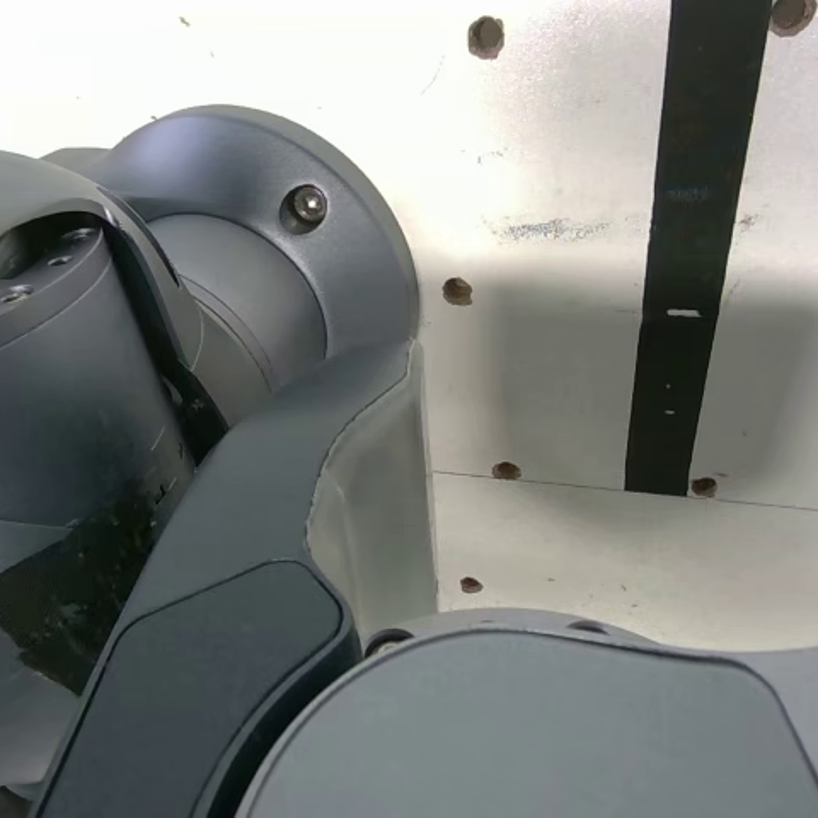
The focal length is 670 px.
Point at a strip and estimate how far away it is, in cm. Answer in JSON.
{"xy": [692, 258], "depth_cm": 17.2}
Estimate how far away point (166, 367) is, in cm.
12.1
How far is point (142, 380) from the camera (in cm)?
11.3
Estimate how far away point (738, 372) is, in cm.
18.8
